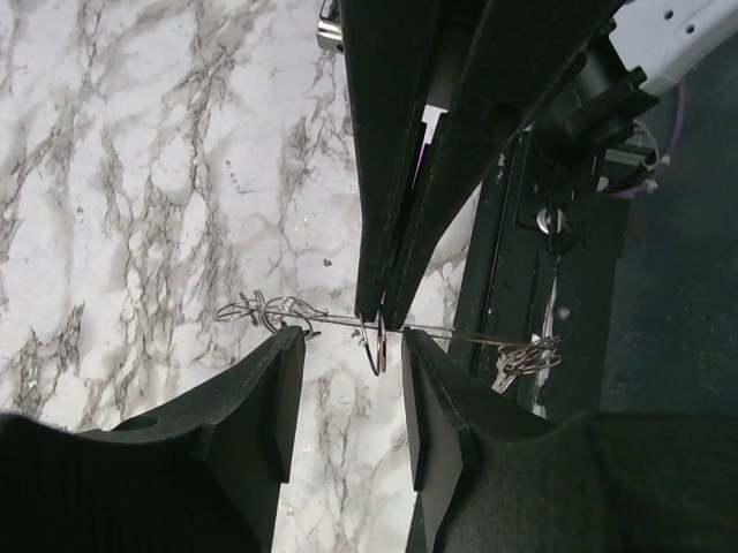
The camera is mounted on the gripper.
Could you check which is nearer to the camera, the spot at (612, 98) or the spot at (378, 213)? spot at (378, 213)
The spot at (548, 218) — depth? (Unit: cm) Number only. 47.1
The spot at (255, 172) vs the spot at (468, 535): how much deeper into the scene is the first? (Unit: cm) Number only. 41.9
camera to the spot at (600, 280) distance pls
(Unit: cm) Number only. 46.3
